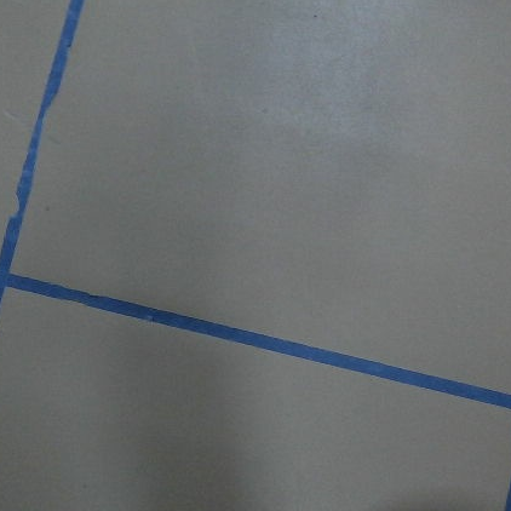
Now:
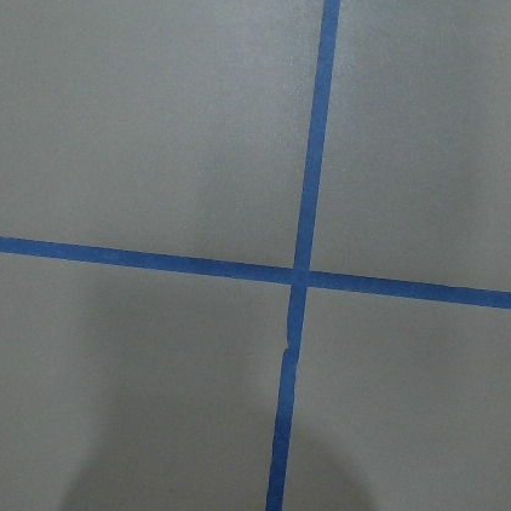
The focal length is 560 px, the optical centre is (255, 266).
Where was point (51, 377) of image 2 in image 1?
[312, 467]
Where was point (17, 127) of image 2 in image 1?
[303, 243]
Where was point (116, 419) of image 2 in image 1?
[366, 510]
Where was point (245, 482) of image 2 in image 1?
out of view
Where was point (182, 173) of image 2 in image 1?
[445, 305]
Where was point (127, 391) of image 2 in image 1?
[378, 487]
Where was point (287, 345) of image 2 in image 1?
out of view
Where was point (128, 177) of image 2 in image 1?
[398, 302]
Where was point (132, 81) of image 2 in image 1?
[410, 217]
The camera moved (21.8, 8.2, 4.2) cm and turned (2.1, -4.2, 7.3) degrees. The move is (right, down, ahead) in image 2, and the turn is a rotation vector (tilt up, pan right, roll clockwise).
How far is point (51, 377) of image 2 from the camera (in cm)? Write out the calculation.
Same point in image 1: (312, 467)
Lens distortion: small
Without the rotation = (312, 467) rotated by (-2.1, 4.2, -7.3) degrees = (382, 481)
Parallax in x = 382 - 51 = 331 px
Pixels from centre = 382 - 255 = 127 px
Depth = (focal length × move right - pixels from centre × move ahead) / parallax = (560 × 21.8 - 127 × 4.2) / 331 = (12208 - 533.4) / 331 = 11674.6 / 331 = 35.3 cm
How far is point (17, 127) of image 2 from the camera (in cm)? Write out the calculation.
Same point in image 1: (303, 243)
Lens distortion: small
Without the rotation = (303, 243) rotated by (-2.1, 4.2, -7.3) degrees = (342, 255)
Parallax in x = 342 - 17 = 325 px
Pixels from centre = 342 - 255 = 87 px
Depth = (focal length × move right - pixels from centre × move ahead) / parallax = (560 × 21.8 - 87 × 4.2) / 325 = (12208 - 365.4) / 325 = 11842.6 / 325 = 36.4 cm
